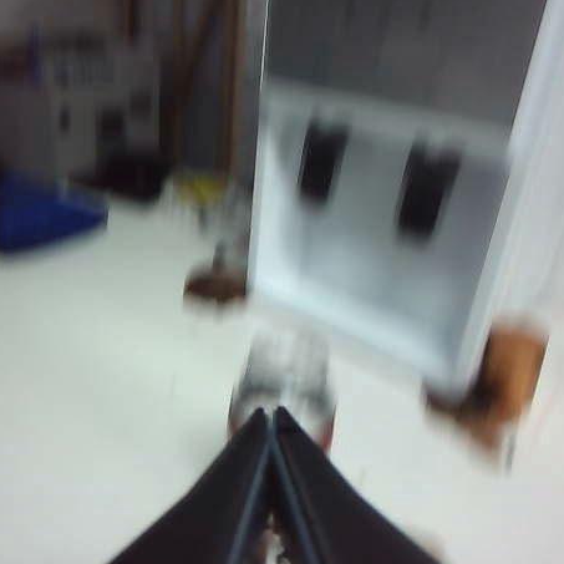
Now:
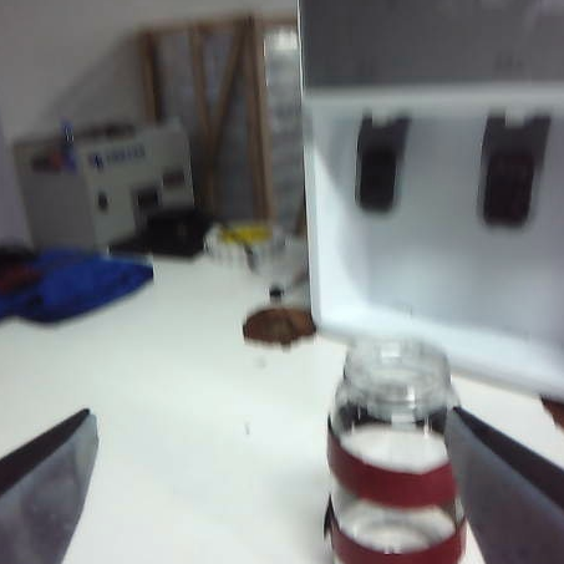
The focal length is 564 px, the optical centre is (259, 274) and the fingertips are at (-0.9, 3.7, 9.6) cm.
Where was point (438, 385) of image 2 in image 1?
[319, 372]
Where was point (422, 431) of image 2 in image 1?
[302, 405]
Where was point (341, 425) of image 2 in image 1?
[241, 396]
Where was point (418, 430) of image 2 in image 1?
[300, 404]
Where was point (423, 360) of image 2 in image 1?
[311, 350]
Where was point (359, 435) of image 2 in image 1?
[253, 404]
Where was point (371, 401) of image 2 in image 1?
[266, 378]
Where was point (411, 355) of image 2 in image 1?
[302, 345]
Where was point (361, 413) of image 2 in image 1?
[257, 387]
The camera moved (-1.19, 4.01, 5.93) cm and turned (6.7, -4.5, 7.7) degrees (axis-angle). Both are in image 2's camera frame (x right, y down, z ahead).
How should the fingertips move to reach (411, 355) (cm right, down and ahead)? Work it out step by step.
Same point in image 1: (302, 345)
Lens distortion: small
Corrected for the turn = (302, 345) rotated by (-6.7, 4.5, -7.7) degrees = (362, 404)
Parallax in x = 362 - 411 = -49 px
Pixels from centre = 362 - 259 = 103 px
Depth = (focal length · move right - pixels from centre · move ahead) / parallax = (564 · (-1.19) - 103 · 5.93) / (-49) = (-671.16 - 610.79) / (-49) = -1281.95 / (-49) = 26.2 cm
Right of the camera = (x - centre x) · depth / focal length = (411 - 259) · 26.2 / 564 = 7.1 cm
Down from the camera = (y - centre y) · depth / focal length = (355 - 274) · 26.2 / 564 = 3.8 cm
From the fingertips = (right, down, depth) - fingertips = (7.1, 3.8, 26.2) - (-0.9, 3.7, 9.6) = (8.0, 0.1, 16.6) cm
Would the fingertips close on that exact spot? no
